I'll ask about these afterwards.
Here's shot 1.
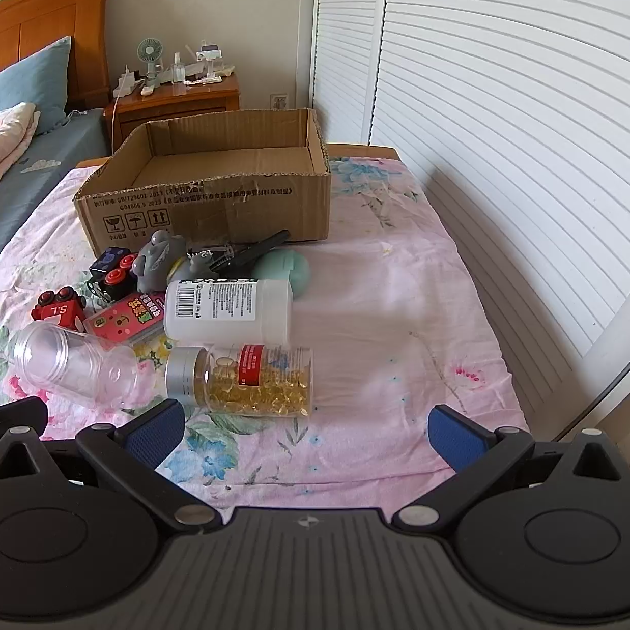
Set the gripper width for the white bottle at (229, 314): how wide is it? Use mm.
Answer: 44 mm
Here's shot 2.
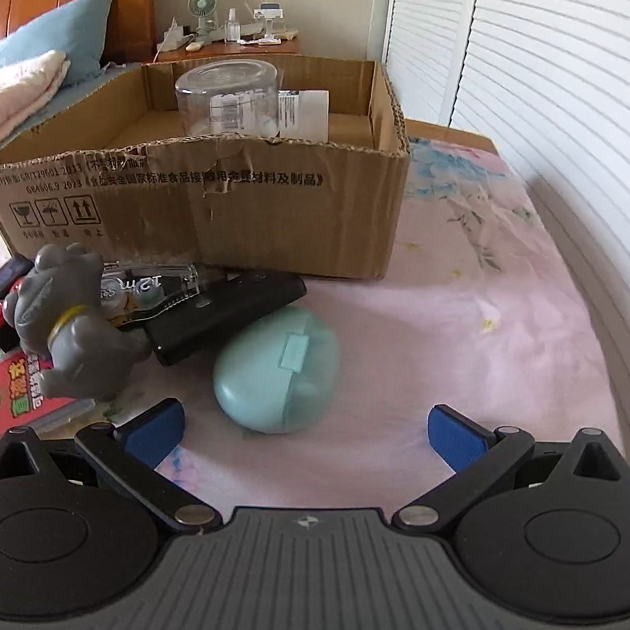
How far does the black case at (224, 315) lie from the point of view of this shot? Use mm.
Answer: 147 mm
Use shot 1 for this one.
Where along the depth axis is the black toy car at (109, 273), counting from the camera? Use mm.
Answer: 301 mm
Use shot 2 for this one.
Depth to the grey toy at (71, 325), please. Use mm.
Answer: 124 mm
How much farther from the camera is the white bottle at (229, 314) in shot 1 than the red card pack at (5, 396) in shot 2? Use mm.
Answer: 99 mm
